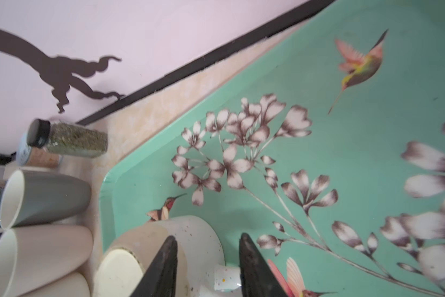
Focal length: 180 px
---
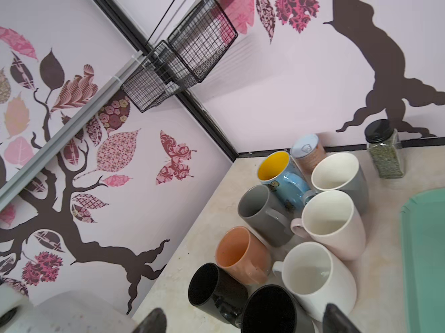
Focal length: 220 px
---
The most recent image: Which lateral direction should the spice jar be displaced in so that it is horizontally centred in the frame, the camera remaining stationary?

Left.

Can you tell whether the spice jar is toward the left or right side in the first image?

Left.

